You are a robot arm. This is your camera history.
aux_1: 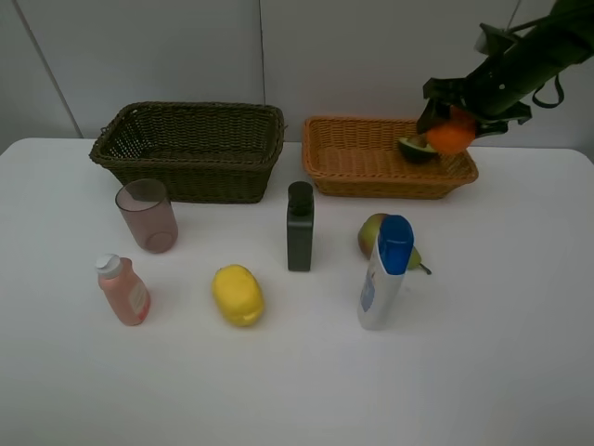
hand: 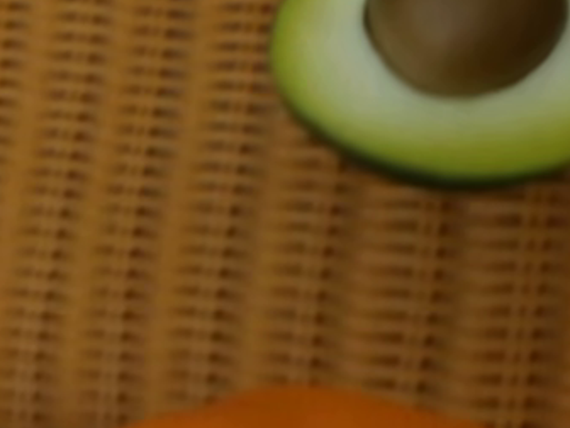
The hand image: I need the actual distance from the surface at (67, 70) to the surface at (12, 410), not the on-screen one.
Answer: A string stretched from the surface at (67, 70) to the surface at (12, 410) would measure 0.091 metres.
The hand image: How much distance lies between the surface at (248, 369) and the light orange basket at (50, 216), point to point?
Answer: The straight-line distance between the surface at (248, 369) and the light orange basket at (50, 216) is 0.069 metres.
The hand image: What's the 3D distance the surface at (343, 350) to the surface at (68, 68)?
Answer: The segment joining the surface at (343, 350) and the surface at (68, 68) has a length of 0.106 metres.
